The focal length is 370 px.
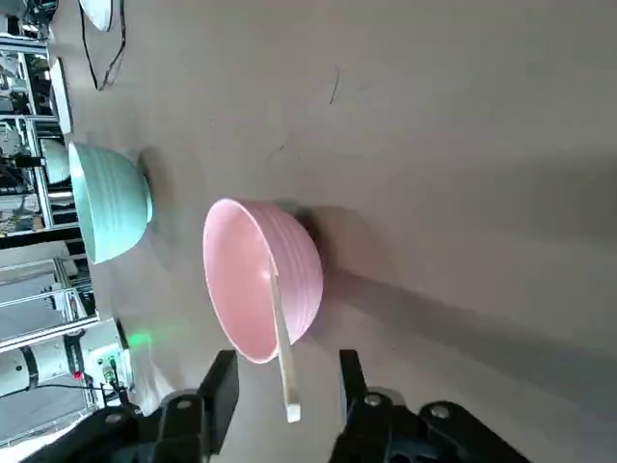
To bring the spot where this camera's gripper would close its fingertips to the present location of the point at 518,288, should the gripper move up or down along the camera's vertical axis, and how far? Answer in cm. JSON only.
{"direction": "up", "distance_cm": 2.9}

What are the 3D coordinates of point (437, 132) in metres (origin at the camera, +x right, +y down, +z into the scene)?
(0.064, -0.050, 0.186)

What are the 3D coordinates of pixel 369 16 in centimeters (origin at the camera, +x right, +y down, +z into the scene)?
(3.3, -12.1, 20.7)

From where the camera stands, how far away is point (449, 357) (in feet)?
0.665

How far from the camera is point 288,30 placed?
0.872 feet

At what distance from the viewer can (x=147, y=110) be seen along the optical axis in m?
0.572

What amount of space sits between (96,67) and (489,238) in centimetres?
90.4

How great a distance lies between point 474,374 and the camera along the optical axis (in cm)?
19.2

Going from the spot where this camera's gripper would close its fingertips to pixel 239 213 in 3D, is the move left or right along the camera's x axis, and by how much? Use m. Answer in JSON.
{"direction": "left", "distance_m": 0.045}

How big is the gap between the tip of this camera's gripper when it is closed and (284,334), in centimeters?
1.7

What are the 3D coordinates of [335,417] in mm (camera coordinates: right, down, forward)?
(21, 149, 300)

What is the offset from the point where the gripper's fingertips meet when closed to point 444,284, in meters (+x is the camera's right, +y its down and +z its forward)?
(0.080, -0.028, 0.042)

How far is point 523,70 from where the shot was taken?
0.493ft

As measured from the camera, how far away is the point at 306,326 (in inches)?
10.01

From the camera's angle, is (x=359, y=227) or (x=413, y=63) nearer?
(x=413, y=63)

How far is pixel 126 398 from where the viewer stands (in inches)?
48.35

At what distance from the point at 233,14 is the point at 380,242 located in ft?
0.791

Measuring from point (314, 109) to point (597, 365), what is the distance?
208 mm

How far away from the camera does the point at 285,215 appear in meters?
0.259

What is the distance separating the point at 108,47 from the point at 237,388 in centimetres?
76.6

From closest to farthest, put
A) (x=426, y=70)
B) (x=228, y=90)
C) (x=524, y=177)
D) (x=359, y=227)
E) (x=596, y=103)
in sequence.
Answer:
(x=596, y=103) < (x=524, y=177) < (x=426, y=70) < (x=359, y=227) < (x=228, y=90)

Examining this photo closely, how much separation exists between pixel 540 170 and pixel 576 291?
0.051 meters

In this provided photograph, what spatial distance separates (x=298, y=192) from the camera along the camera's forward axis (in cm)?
28.9

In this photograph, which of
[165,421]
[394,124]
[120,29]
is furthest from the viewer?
[120,29]

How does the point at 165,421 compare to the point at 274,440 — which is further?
the point at 274,440

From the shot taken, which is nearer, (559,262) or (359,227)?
(559,262)

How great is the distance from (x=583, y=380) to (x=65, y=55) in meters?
1.433
